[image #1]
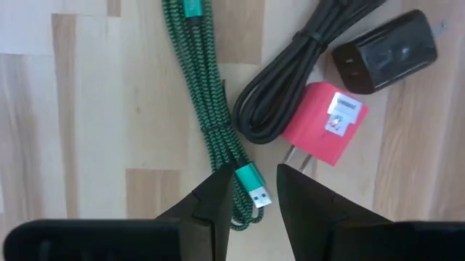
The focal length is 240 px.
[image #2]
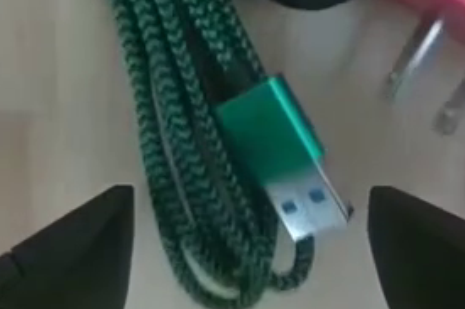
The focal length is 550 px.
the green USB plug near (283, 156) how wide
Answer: 1.4 cm
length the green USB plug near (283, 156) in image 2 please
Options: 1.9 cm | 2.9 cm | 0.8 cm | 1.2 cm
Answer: 2.9 cm
